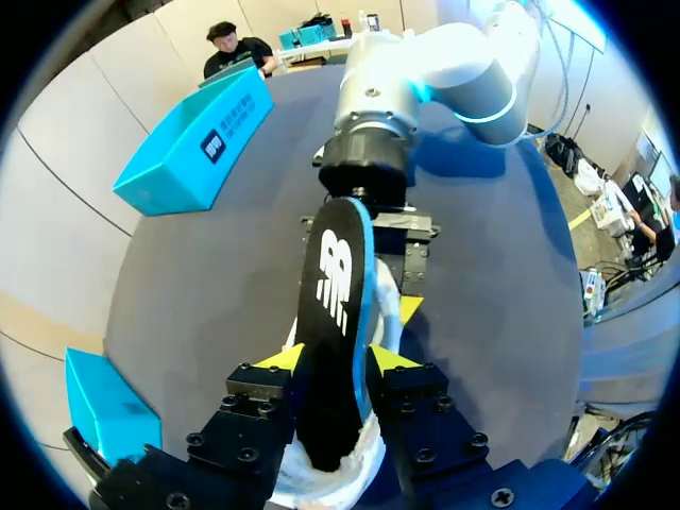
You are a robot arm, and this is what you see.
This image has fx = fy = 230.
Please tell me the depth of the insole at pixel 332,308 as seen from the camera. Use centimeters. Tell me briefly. Somewhere near 12 centimetres.
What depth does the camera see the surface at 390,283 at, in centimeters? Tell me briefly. Roughly 16 centimetres.
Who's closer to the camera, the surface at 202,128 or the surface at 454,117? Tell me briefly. The surface at 202,128, by the look of it.
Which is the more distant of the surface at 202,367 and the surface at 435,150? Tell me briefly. It would be the surface at 435,150.
